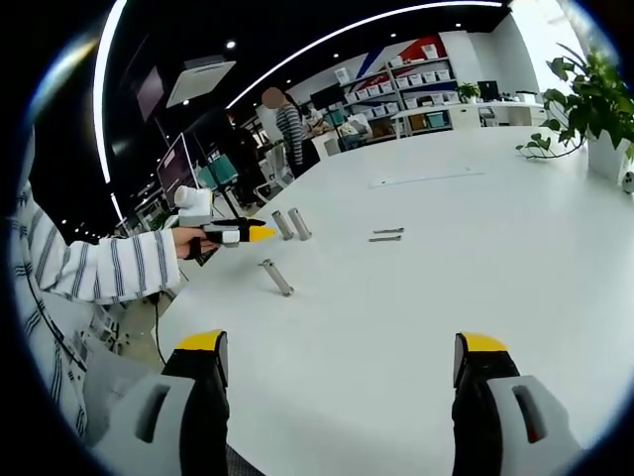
From the camera, how far is point (488,115)?
Answer: ~275 centimetres.
Which has the lower depth value, point (448,184) or point (334,134)?
Answer: Point (448,184).
How big is the depth gap between point (225,211) and point (281,194)?
Answer: ~122 centimetres.
